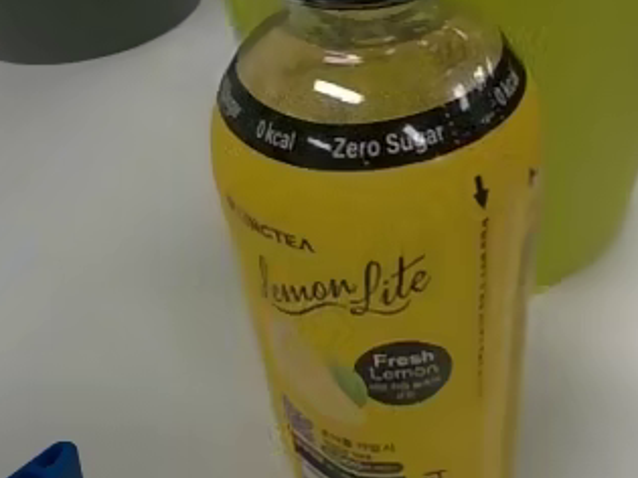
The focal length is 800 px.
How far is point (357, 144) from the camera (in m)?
0.12
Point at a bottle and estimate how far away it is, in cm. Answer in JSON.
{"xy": [377, 177], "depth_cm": 12.3}
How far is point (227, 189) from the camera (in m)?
0.14
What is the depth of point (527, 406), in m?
0.28
